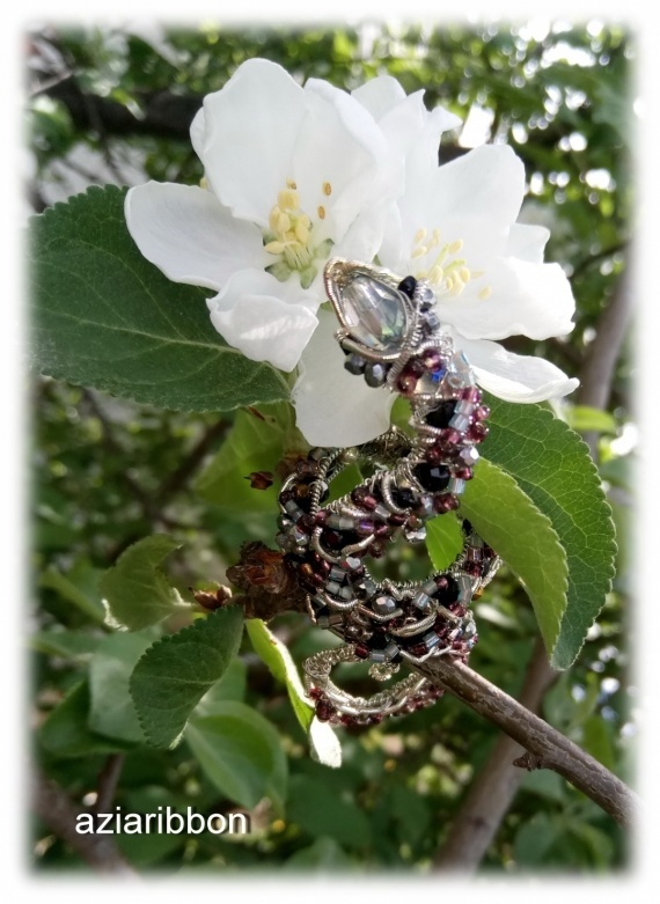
Query: How long do you think the beaded jewelry piece is? Reply in plain English.
Result: around 73 millimetres
Query: Width of the beaded jewelry piece greater than 10 millimetres?
Result: Yes
Query: In the real world, how wide is the clear teardrop gemstone? Reply in plain English.
Result: roughly 10 millimetres
Query: Is the breadth of the white flower near (271,205) smaller than 74 millimetres?
Result: Yes
Query: Camera-to-beaded jewelry piece range? Reply in plain English.
Result: The beaded jewelry piece sits about 191 millimetres away.
